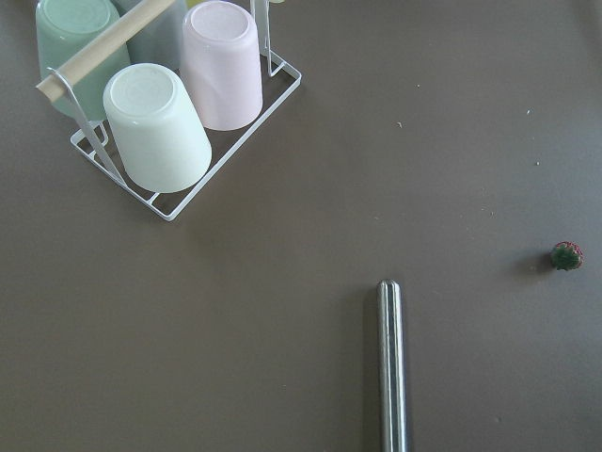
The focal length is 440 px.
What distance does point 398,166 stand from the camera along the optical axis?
50.5cm

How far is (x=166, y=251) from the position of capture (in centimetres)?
43.9

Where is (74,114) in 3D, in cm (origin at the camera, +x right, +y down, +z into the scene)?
(-17.0, -8.6, 32.8)

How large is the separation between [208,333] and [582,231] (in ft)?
1.456

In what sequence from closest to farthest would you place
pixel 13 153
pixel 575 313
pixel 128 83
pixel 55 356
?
1. pixel 128 83
2. pixel 55 356
3. pixel 13 153
4. pixel 575 313

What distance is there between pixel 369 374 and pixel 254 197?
0.216 m

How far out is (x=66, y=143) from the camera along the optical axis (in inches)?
17.97

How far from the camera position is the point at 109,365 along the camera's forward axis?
40.1cm

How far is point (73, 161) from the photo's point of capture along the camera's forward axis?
17.80 inches

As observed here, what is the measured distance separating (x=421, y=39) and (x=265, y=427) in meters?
0.495

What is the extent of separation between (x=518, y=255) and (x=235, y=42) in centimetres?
37.8

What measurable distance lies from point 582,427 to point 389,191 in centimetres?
31.4

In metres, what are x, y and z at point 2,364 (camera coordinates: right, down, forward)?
(-0.267, 0.122, 0.389)

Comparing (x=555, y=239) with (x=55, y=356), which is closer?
(x=55, y=356)

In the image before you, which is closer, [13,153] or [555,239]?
[13,153]

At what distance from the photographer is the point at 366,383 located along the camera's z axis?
16.90 inches

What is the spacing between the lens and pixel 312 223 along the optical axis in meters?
0.470

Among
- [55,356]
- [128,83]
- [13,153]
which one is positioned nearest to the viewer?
[128,83]

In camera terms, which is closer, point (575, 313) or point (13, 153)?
point (13, 153)

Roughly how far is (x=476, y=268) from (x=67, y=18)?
0.446 meters

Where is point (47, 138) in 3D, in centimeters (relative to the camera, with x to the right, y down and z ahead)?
(-26.5, -9.4, 45.5)

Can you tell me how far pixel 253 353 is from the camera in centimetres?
42.3

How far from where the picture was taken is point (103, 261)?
0.428m
